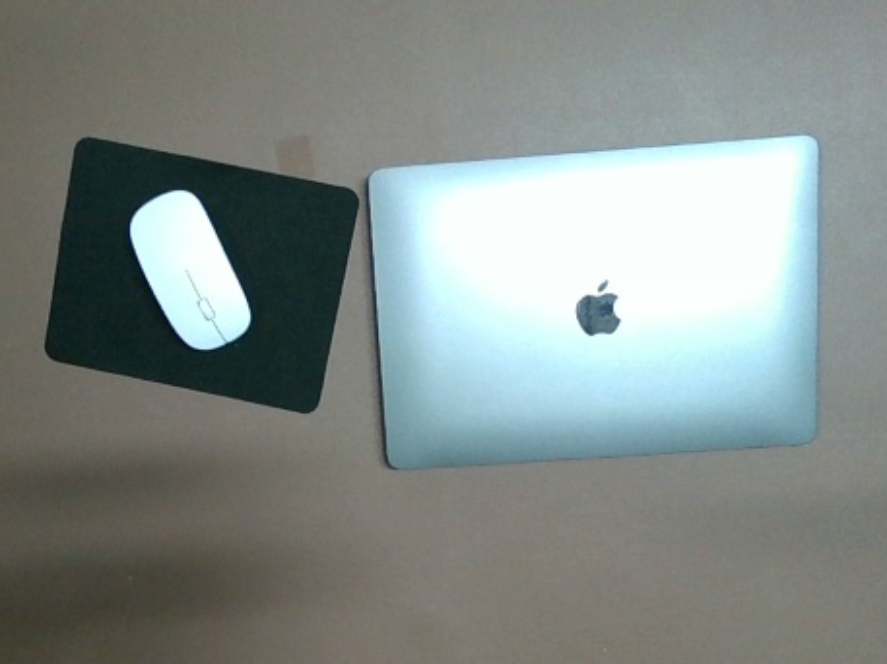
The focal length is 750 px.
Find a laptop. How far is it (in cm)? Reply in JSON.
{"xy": [592, 305], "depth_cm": 52.2}
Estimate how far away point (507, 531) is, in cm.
55.2
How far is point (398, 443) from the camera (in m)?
0.542
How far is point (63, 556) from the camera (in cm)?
57.3
